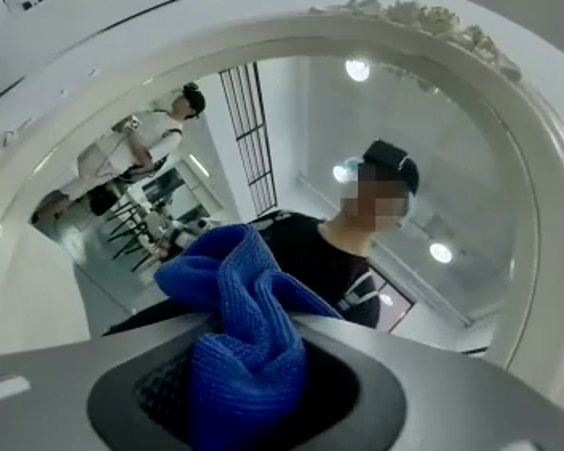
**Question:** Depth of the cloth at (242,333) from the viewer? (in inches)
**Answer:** 3.3 inches.

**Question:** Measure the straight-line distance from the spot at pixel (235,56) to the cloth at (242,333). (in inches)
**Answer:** 15.1 inches.

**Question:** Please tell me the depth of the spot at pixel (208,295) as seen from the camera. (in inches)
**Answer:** 3.9 inches.

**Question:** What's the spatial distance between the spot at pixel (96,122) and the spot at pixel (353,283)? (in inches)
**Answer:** 25.5 inches.

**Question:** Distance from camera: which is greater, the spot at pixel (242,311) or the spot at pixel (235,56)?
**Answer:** The spot at pixel (235,56).

